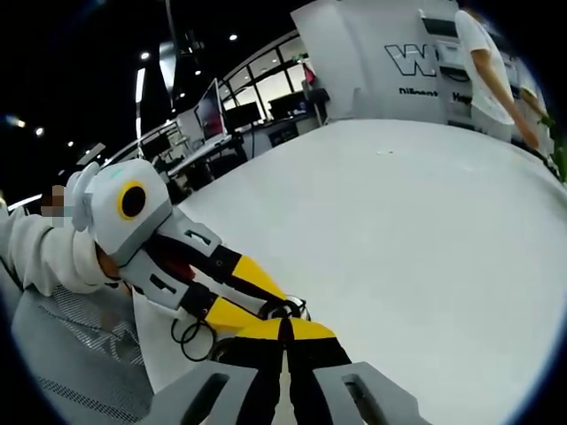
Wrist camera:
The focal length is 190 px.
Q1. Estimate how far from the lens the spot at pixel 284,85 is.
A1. 109.1 inches

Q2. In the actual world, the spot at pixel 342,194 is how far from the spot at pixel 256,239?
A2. 5.8 inches

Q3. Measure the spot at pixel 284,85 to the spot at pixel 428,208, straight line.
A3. 144.2 inches

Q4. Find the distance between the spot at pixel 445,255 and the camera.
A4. 5.4 inches

